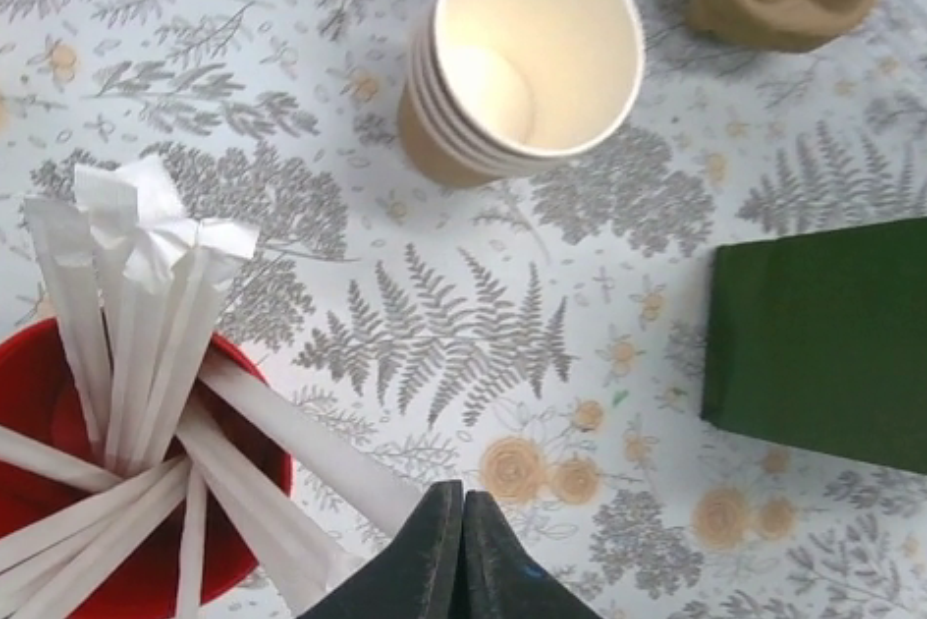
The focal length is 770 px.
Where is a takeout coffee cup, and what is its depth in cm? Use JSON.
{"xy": [527, 61], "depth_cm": 37.5}
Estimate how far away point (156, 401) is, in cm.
26.4
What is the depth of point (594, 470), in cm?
46.2
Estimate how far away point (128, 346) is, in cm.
23.5
